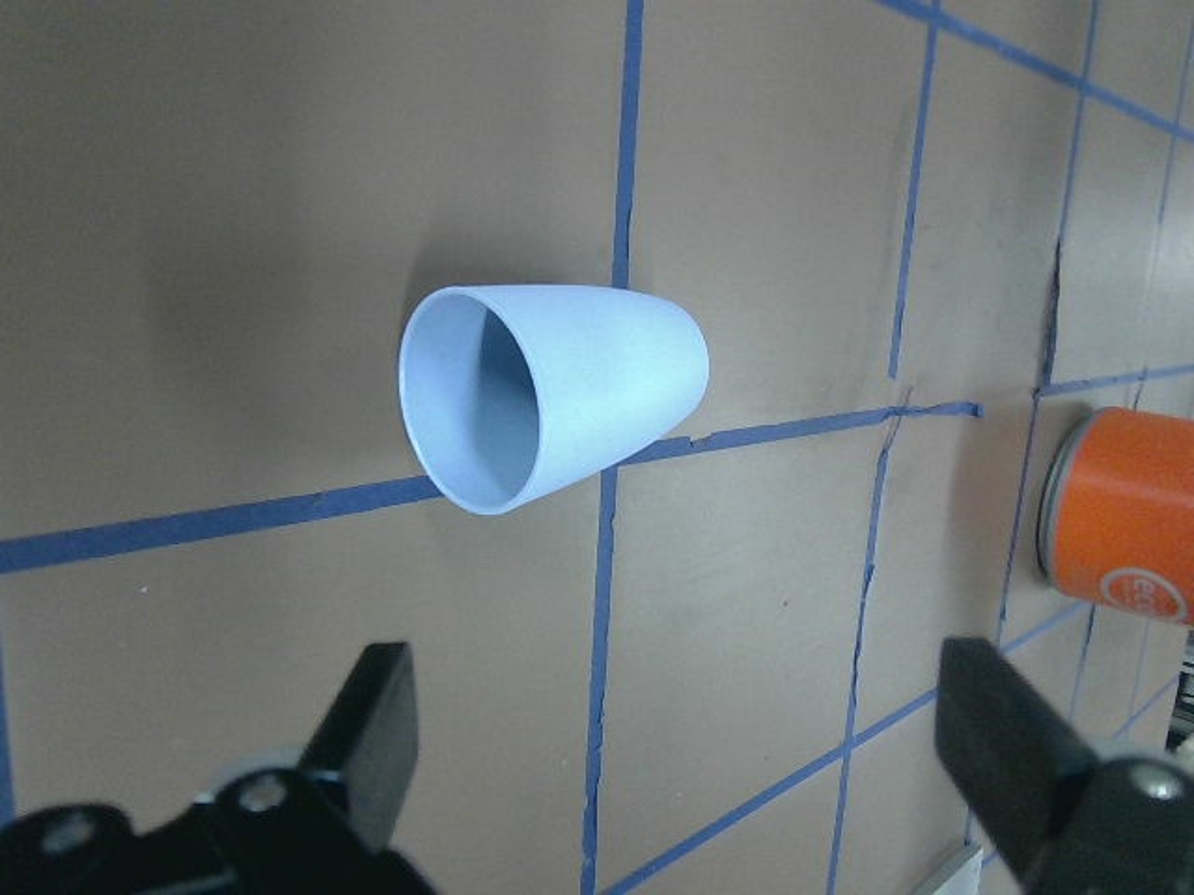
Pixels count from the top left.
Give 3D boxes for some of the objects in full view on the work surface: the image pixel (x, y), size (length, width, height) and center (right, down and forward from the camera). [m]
light blue plastic cup: [512, 396]; [0.116, 0.077, 0.077]; [-0.010, -0.032, 0.329] m

